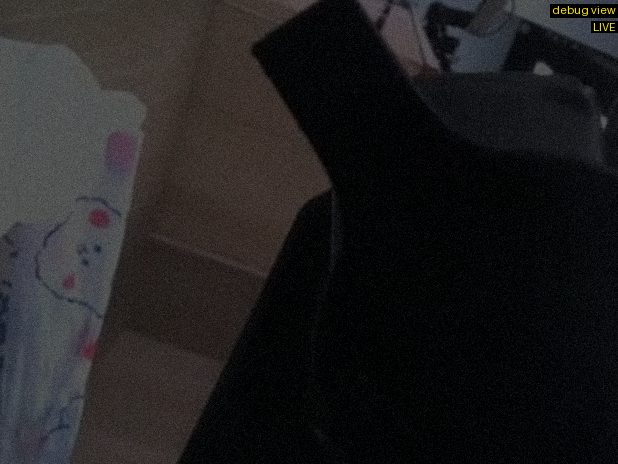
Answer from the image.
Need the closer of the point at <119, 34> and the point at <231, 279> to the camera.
point at <119, 34>

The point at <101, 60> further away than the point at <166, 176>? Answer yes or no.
no

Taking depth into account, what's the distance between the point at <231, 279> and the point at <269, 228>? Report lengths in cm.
7.7

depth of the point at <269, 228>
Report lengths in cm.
79.9

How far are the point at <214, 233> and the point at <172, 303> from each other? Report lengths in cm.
10.0

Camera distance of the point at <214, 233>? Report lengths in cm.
80.8

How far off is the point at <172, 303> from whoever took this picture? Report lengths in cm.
81.9

